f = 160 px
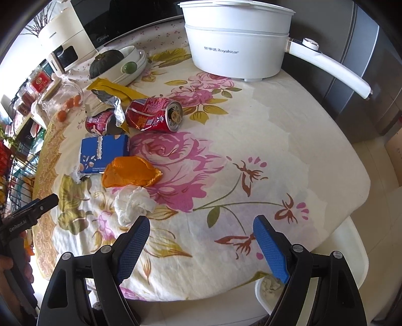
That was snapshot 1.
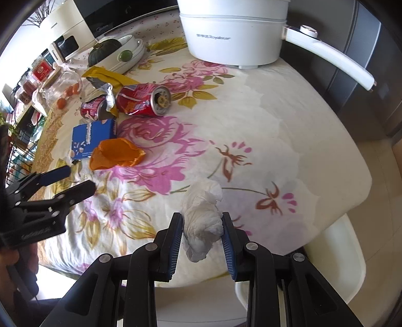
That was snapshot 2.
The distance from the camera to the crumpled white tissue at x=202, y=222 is 0.107 m.
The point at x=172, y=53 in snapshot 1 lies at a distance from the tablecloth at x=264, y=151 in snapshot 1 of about 0.408 m.
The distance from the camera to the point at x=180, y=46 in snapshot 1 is 0.361 m.
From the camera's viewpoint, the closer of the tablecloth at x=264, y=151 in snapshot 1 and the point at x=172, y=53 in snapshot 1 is the tablecloth at x=264, y=151 in snapshot 1.
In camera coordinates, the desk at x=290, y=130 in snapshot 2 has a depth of 0.196 m.
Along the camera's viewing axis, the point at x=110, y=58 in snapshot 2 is 0.266 m out.
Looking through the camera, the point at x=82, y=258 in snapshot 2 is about 0.158 m away.
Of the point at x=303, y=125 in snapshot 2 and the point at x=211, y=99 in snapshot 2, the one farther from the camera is the point at x=211, y=99 in snapshot 2.
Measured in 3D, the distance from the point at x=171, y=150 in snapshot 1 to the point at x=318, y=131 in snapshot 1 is 0.249 m.
